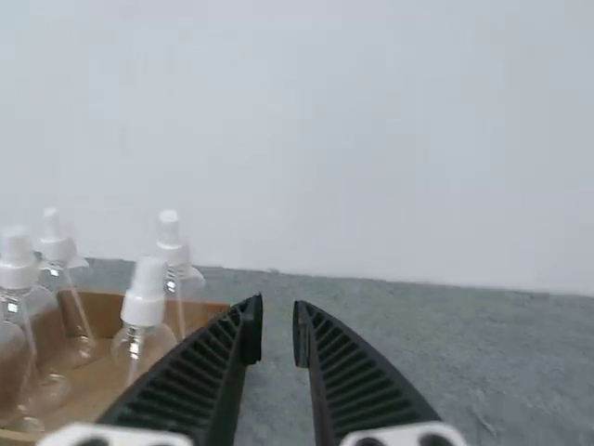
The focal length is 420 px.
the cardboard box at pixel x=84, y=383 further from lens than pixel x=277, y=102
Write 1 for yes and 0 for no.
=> 0
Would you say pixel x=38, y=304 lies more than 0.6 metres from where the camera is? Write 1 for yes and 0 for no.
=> 0
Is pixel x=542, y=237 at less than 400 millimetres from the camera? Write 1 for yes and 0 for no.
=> 0
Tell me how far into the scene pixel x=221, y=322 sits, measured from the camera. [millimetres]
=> 114 millimetres
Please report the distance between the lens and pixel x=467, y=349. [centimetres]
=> 41.9 centimetres
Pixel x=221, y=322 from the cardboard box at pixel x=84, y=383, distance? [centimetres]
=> 30.1 centimetres
